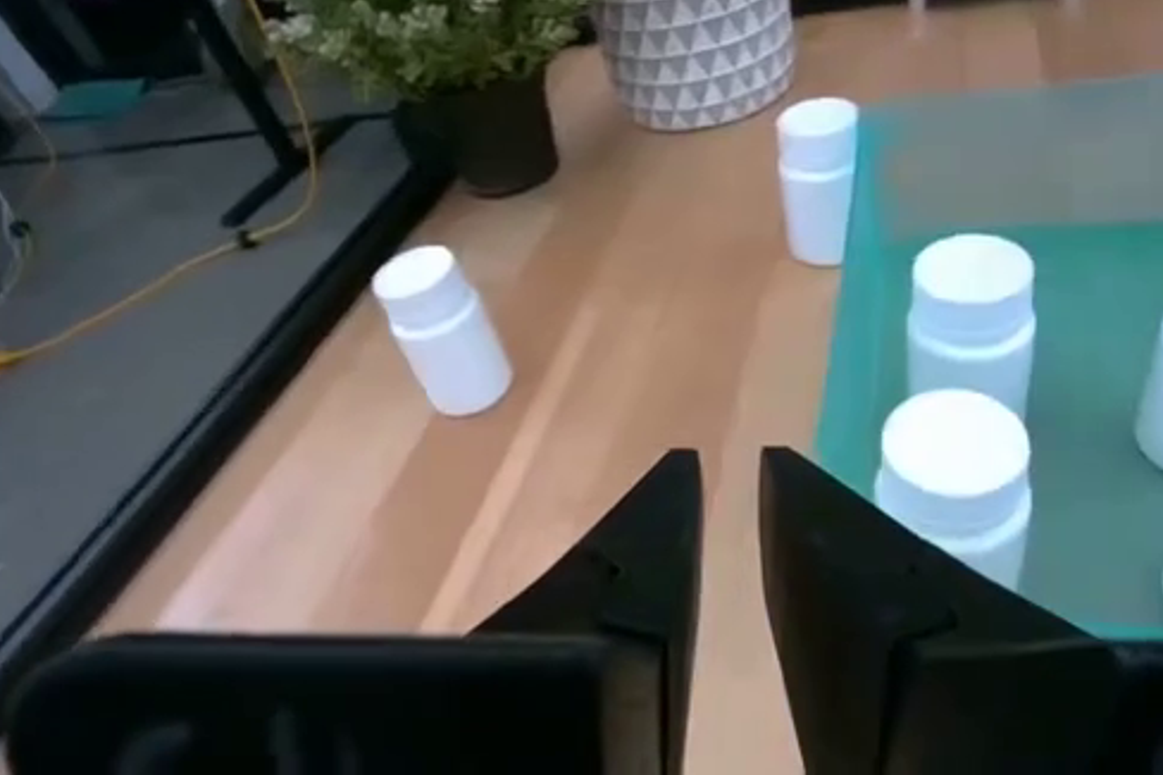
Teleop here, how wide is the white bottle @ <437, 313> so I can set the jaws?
0.039 meters
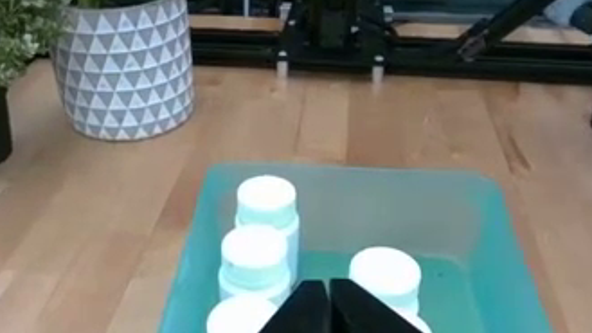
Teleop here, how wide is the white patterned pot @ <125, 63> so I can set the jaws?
0.123 meters
